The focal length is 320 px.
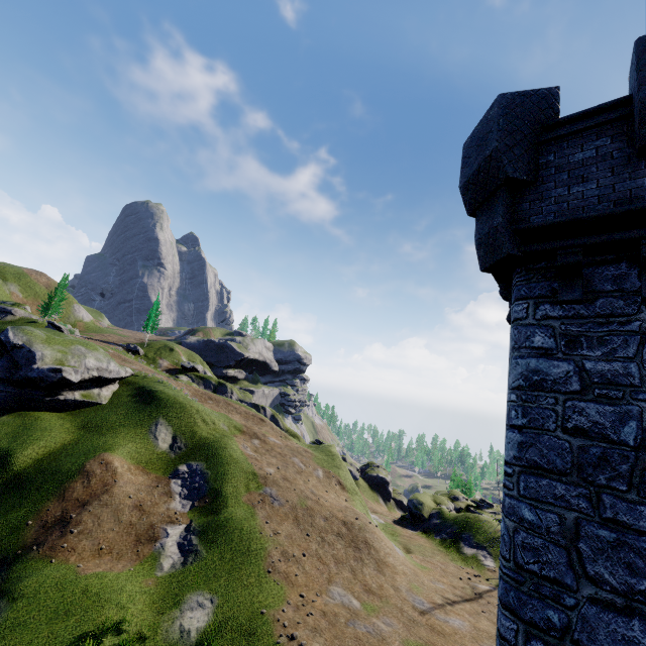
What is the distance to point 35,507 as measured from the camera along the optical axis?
21.4 m

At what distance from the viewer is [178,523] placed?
22.6 metres

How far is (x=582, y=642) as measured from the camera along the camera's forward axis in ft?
14.0

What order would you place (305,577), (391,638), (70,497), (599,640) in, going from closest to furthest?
(599,640), (391,638), (305,577), (70,497)

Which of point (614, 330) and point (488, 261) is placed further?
point (488, 261)

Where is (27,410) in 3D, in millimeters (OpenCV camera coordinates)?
(-27436, 8114, 30016)

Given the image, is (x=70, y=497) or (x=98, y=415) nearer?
(x=70, y=497)

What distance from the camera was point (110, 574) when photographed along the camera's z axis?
17.4 metres

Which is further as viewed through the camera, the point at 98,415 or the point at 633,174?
the point at 98,415

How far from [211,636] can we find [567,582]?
688 inches

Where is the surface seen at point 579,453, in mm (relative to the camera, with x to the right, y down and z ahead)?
(3803, 1935, 4781)

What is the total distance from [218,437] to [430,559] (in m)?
22.6

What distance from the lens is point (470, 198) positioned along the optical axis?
22.3 feet

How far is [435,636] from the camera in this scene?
16812 mm

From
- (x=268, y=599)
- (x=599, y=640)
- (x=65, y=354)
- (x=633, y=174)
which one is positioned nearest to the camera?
(x=599, y=640)

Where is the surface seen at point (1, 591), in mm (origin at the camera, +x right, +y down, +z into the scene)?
(-15614, 13065, 15688)

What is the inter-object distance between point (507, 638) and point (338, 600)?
1753 cm

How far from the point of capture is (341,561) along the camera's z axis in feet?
70.8

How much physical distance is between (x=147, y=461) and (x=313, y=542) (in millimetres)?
16243

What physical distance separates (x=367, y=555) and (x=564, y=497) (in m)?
22.7

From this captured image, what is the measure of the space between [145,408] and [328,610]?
2551cm

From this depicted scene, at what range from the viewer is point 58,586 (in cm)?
1591

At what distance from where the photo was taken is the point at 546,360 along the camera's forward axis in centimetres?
536
